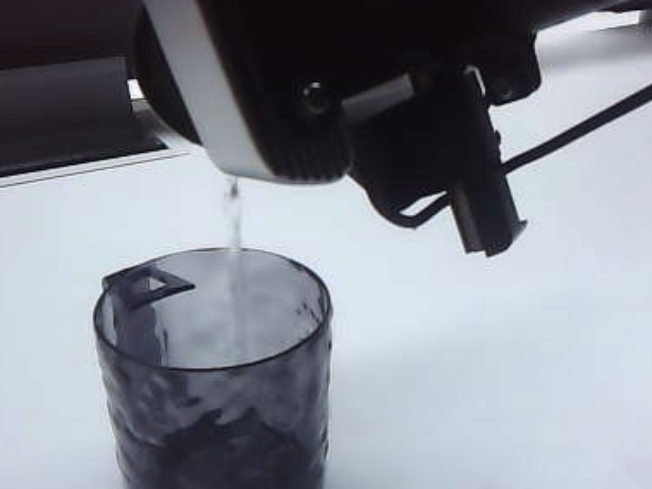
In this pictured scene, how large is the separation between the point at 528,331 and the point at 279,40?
299mm

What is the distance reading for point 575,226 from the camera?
1.711ft

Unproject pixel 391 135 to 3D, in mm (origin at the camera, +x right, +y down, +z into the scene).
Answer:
(19, -32, 229)

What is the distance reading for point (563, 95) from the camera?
0.780 m

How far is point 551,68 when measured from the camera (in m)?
0.871

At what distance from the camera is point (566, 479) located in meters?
0.316

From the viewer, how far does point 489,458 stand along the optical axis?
326 mm

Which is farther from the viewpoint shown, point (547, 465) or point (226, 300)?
point (547, 465)

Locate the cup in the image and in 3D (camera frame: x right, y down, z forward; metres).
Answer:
(215,414), at (-0.032, 0.050, 0.225)

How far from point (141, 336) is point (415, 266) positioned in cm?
22.9

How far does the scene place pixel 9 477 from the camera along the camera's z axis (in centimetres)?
31.3

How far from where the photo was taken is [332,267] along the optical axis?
0.471 m

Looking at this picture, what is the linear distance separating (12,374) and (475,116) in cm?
26.5

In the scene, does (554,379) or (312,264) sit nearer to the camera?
(554,379)

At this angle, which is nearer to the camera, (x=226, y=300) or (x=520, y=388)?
(x=226, y=300)

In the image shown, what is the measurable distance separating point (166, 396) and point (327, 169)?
9.9cm

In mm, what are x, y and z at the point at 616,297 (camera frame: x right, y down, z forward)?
(163, 30, 442)

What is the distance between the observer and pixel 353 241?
0.502 metres
